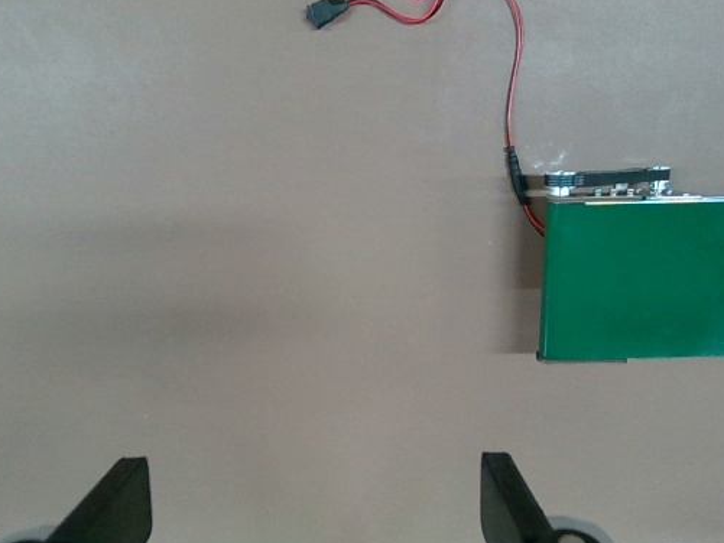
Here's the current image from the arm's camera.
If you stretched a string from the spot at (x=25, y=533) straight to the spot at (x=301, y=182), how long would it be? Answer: 21.5 inches
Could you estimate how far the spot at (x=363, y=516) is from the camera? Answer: 26.1 inches
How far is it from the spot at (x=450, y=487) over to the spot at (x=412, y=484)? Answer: 1.7 inches
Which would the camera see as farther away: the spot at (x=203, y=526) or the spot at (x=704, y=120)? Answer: the spot at (x=203, y=526)
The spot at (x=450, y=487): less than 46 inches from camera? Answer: yep
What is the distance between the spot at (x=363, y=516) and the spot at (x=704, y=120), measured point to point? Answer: 22.0 inches
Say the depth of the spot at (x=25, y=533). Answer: 26.5 inches
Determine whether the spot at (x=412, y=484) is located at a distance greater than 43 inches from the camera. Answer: nope
